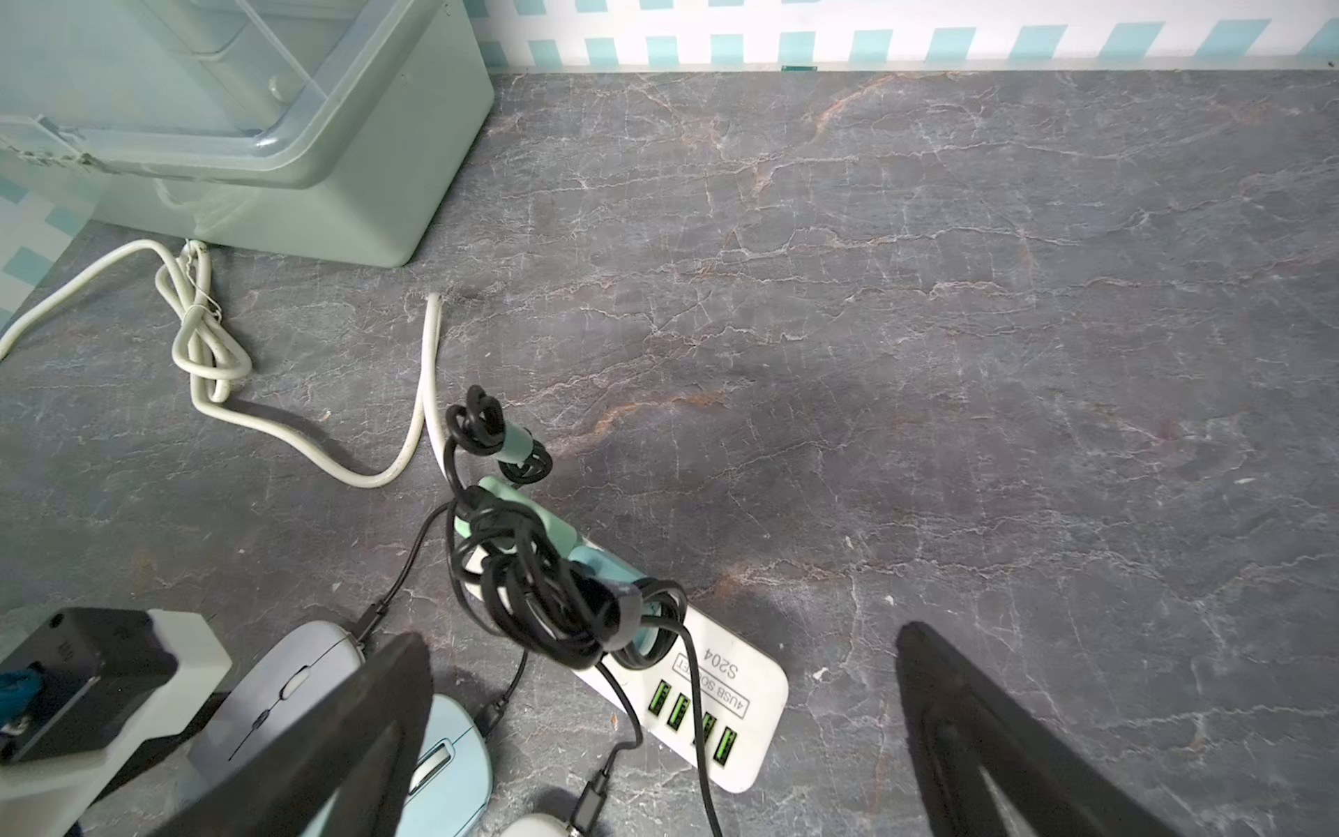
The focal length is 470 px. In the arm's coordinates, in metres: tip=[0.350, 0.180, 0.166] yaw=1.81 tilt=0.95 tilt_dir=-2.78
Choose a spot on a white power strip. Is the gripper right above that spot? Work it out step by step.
White power strip: pixel (746, 687)
Where the gripper would land: (703, 668)
Offset right in the picture ≈ 0.017 m
Offset up in the picture ≈ -0.006 m
Picture right, in the arm's axes = (cos(yaw), sin(yaw)) = (cos(1.81), sin(1.81)) = (-0.237, 0.972)
Picture up, in the arm's axes = (-sin(yaw), cos(yaw)) = (-0.972, -0.237)
Move = offset right · picture right + offset up · picture up = 0.017 · (-0.237, 0.972) + (-0.006) · (-0.972, -0.237) = (0.002, 0.018) m
New position = tip + move = (0.350, 0.180) + (0.002, 0.018) = (0.352, 0.198) m
Length of the move = √(0.002² + 0.018²) = 0.018 m
Lined up (within 0.02 m)? 0.018 < 0.02, so yes
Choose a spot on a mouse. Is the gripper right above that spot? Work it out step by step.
Mouse: pixel (314, 658)
Where the gripper would land: (703, 668)
Offset right in the picture ≈ -0.220 m
Offset up in the picture ≈ 0.002 m
Picture right, in the arm's axes = (cos(yaw), sin(yaw)) = (cos(1.81), sin(1.81)) = (-0.237, 0.972)
Picture up, in the arm's axes = (-sin(yaw), cos(yaw)) = (-0.972, -0.237)
Move = offset right · picture right + offset up · picture up = -0.220 · (-0.237, 0.972) + 0.002 · (-0.972, -0.237) = (0.050, -0.214) m
New position = tip + move = (0.350, 0.180) + (0.050, -0.214) = (0.400, -0.034) m
Length of the move = √(0.050² + (-0.214)²) = 0.220 m
Lined up (within 0.02 m)? 0.220 ≥ 0.02, so no
